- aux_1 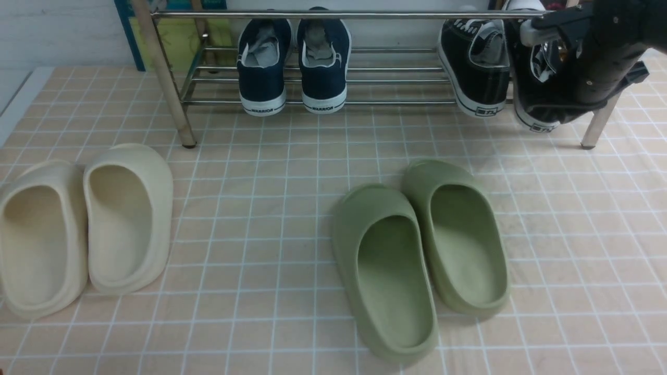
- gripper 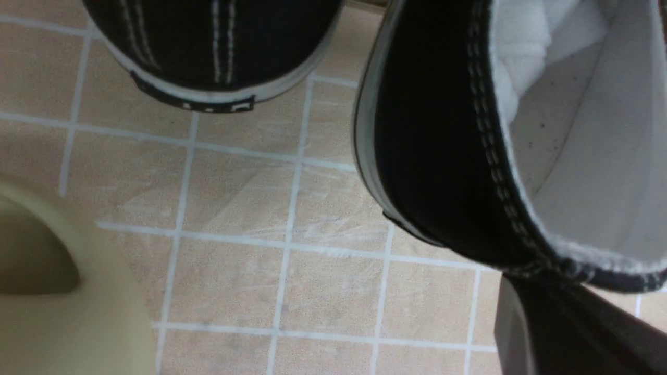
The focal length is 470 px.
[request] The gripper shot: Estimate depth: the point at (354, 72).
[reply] It's 8.8 inches away.
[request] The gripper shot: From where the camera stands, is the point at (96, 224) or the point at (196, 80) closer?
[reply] Closer: the point at (196, 80)
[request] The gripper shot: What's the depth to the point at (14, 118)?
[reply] Around 7.6 inches.
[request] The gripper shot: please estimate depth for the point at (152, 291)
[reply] That's 8.0 inches.
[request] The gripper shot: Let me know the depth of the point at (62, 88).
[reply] It's roughly 7.8 inches from the lens.
